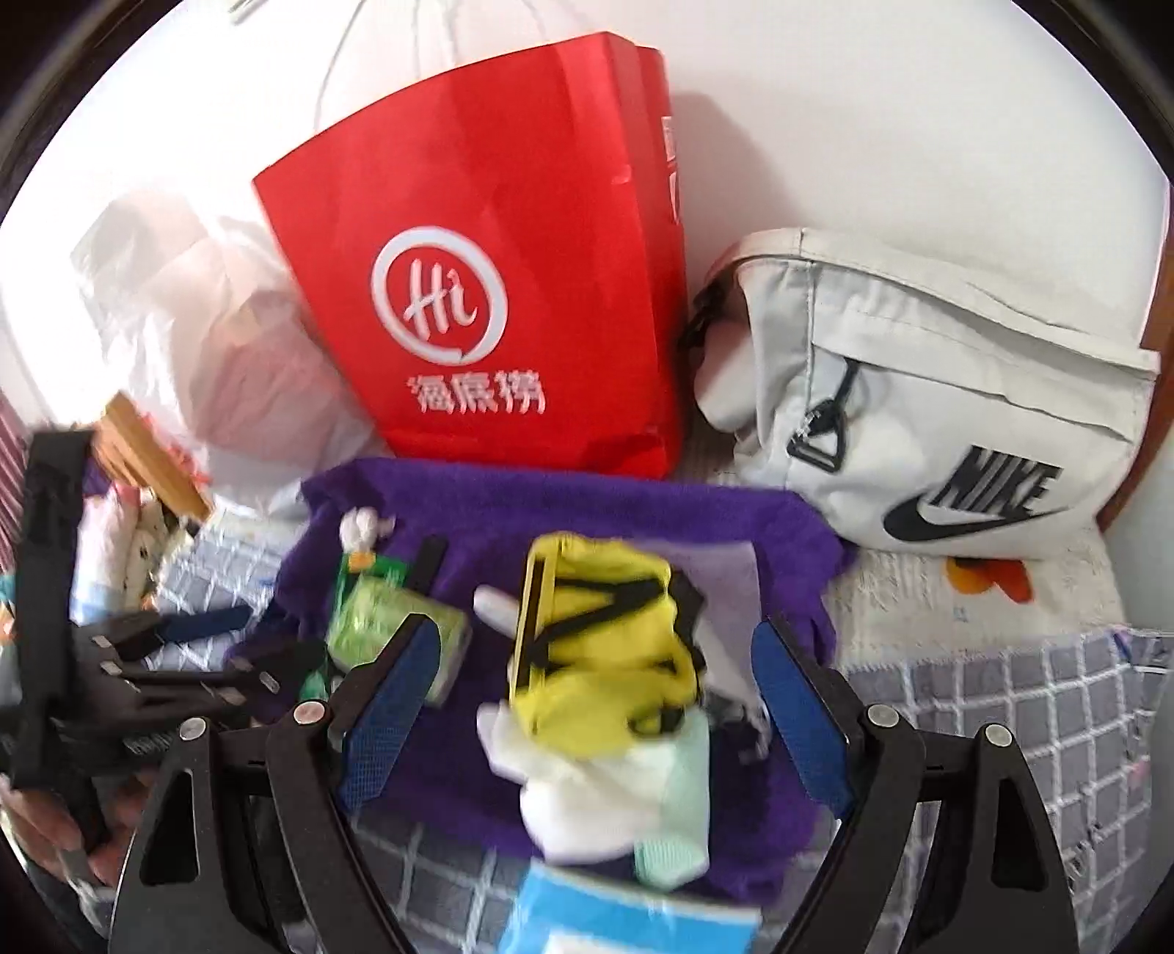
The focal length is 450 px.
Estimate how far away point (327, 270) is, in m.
0.209
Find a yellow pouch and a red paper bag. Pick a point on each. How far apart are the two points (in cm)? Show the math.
Yellow pouch: pixel (609, 664), depth: about 16.2 cm
Red paper bag: pixel (483, 240), depth: about 18.3 cm
Offset in the image plane: about 19.3 cm
Depth offset = 18.3 - 16.2 = 2.1 cm
Distance = sqrt(offset in the image plane^2 + depth offset^2) = sqrt(19.3^2 + 2.1^2) = 19.4 cm
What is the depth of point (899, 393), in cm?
18.3
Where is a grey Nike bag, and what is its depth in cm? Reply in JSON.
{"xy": [947, 409], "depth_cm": 17.3}
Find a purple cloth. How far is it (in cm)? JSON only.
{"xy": [491, 514], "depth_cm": 30.2}
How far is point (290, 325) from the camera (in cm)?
30.1
